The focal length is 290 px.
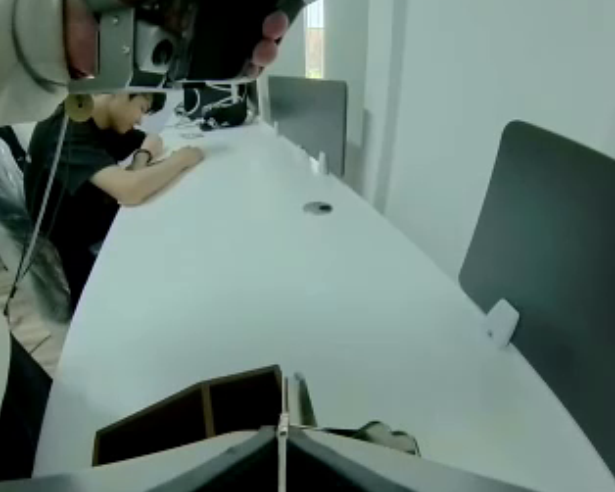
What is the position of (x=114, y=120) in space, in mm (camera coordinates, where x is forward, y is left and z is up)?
(843, 631, 437)

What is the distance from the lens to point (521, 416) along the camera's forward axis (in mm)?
271

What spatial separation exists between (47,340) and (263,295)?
168.4 centimetres

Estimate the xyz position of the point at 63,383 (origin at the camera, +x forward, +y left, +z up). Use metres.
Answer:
(0.285, 0.318, -0.174)

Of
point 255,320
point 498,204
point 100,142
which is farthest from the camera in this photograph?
point 100,142

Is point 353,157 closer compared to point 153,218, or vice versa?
point 153,218

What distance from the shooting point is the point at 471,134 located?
0.480 metres

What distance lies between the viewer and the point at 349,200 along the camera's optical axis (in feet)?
2.349

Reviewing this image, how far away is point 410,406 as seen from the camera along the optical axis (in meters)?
0.290

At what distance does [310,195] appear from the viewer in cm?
74.3

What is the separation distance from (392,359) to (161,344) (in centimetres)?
30.3

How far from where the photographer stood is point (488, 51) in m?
0.400

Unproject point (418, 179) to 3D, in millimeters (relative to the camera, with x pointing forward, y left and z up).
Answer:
(642, -245, 149)

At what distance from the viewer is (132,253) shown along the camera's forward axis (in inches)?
20.98

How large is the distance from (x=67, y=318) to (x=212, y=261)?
2.451 ft

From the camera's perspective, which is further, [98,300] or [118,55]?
[98,300]

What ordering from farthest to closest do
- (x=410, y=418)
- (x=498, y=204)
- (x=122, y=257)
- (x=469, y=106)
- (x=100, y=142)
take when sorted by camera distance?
1. (x=100, y=142)
2. (x=122, y=257)
3. (x=469, y=106)
4. (x=498, y=204)
5. (x=410, y=418)

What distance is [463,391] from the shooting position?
0.304m

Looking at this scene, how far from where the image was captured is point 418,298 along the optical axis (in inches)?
17.10

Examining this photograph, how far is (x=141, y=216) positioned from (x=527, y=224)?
756mm

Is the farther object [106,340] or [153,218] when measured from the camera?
[153,218]

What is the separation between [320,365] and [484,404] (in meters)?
0.200

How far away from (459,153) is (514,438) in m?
0.461
